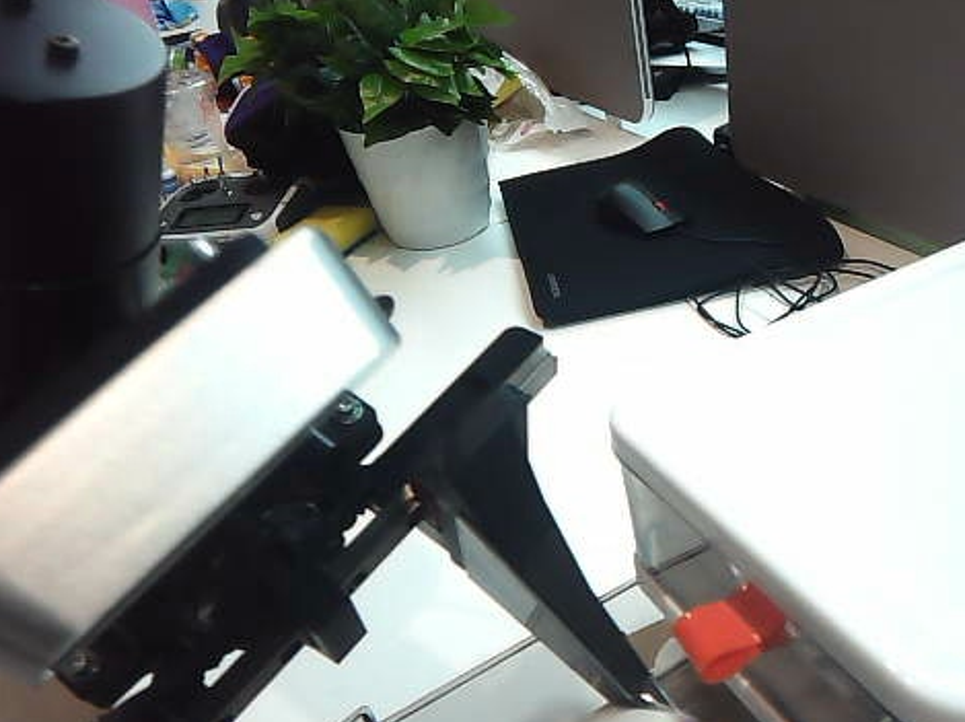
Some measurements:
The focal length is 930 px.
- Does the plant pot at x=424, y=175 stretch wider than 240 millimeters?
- nope
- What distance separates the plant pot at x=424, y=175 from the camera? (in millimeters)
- 941 millimeters
